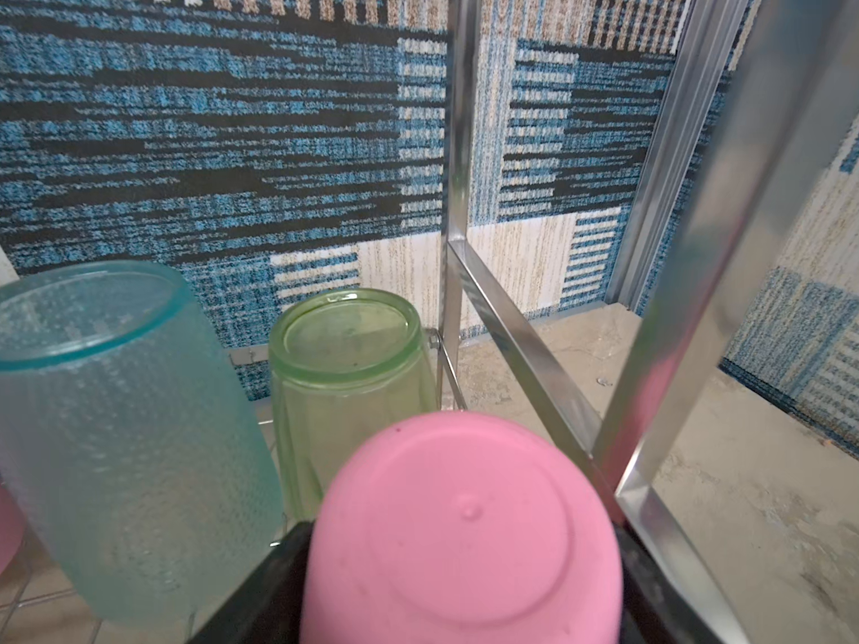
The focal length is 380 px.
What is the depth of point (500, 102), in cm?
33.0
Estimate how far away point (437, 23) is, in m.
0.277
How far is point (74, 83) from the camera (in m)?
0.208
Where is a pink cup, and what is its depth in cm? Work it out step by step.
Pixel: (466, 566)
Edges: (311, 544), (616, 544)
Size in the image = 616 - 311 = 305 px
Real size ~ 5.8 cm
Depth = focal length * real size / size in the image = 380 * 5.8 / 305 = 7.2 cm
